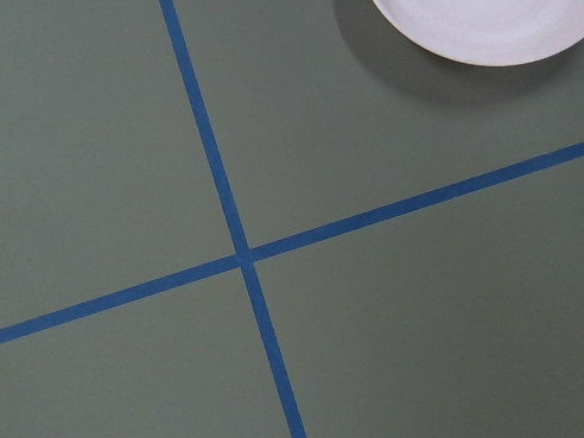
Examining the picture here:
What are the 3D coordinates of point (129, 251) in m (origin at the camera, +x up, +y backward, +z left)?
(-0.024, -0.410, 0.121)

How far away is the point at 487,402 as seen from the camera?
0.40m

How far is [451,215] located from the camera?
0.41m

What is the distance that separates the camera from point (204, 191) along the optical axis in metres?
0.41

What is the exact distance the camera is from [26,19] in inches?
16.78

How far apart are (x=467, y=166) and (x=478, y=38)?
98 millimetres

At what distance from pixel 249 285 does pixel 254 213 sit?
0.05m

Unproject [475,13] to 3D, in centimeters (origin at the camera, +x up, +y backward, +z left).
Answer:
(15.6, -41.5, -13.9)

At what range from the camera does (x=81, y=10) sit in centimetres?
42.6

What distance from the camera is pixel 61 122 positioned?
0.42 metres

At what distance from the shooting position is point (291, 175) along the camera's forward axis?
1.351 ft

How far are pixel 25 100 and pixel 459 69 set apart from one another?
33.4 centimetres

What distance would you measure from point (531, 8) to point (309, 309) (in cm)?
28.1

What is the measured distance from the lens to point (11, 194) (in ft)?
1.36

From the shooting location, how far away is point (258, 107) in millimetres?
417

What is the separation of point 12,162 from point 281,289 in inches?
8.95

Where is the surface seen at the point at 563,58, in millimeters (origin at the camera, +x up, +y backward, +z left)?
(121, -414, -205)

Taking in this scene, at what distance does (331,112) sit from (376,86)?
0.04 metres
